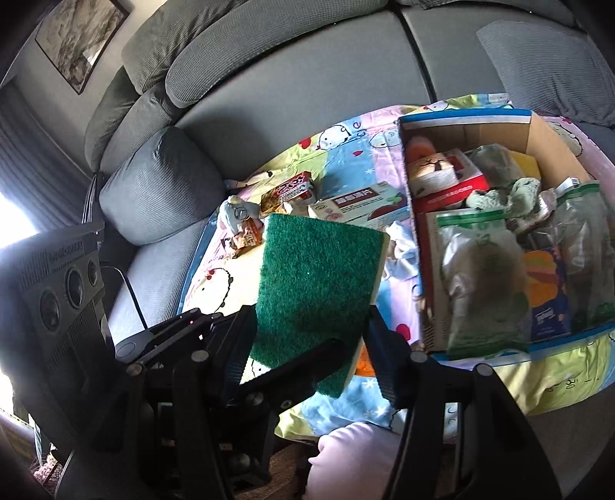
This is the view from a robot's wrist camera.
Question: At what distance from the camera does the spot at pixel 194,65 appear? Roughly is fine.
Answer: 47 centimetres

Question: Is the spot at pixel 416,185 in front of the spot at pixel 208,389, as seen from the camera?
Answer: no

Question: What is the depth value of the spot at pixel 300,179? Roughly is fine.
Answer: 49 centimetres

